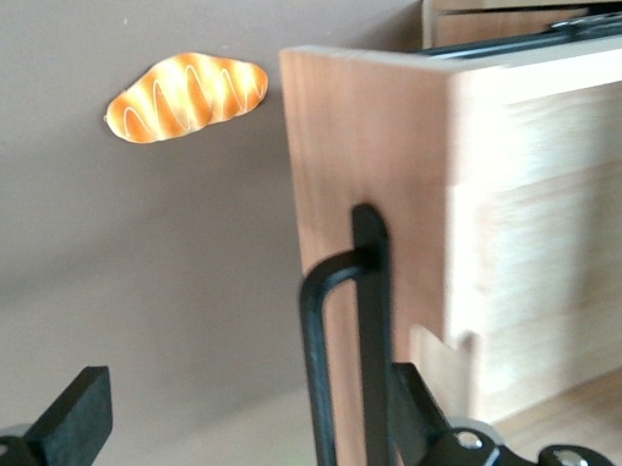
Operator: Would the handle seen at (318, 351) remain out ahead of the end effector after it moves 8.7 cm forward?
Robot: No
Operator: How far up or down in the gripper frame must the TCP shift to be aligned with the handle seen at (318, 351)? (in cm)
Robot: 2.0 cm down
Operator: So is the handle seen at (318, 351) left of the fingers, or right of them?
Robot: Right
